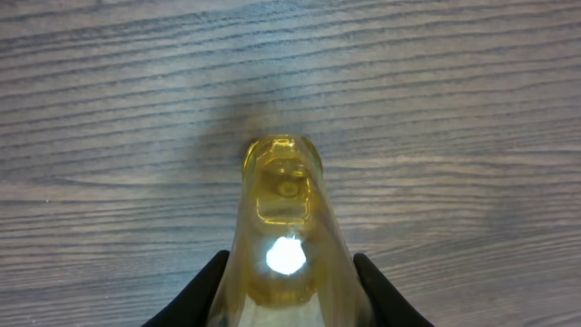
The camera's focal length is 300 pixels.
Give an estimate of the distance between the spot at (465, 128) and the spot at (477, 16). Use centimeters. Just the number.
7.8
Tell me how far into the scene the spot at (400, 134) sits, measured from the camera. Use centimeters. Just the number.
21.4
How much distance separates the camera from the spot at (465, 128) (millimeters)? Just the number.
222
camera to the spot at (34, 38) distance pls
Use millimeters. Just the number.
164
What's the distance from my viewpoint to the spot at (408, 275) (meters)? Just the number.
0.242
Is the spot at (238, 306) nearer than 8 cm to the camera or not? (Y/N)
Y
